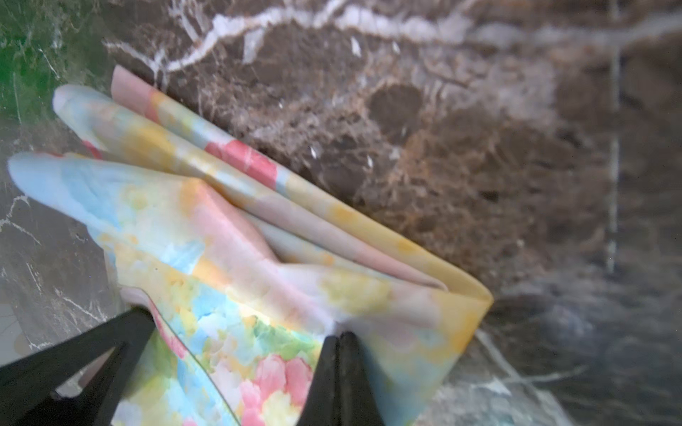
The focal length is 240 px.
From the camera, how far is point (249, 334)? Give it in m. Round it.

It's about 0.11 m away.

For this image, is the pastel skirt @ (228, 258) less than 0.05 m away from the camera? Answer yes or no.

No.

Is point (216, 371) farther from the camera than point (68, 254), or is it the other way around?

Point (68, 254) is deeper.

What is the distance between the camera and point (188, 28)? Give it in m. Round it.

I'd say 0.10 m.

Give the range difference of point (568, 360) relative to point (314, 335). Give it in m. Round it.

My estimate is -0.03 m.

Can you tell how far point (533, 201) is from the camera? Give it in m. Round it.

0.06 m.

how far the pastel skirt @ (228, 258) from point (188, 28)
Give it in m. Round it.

roughly 0.09 m

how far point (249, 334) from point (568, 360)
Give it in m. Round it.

My estimate is 0.12 m.

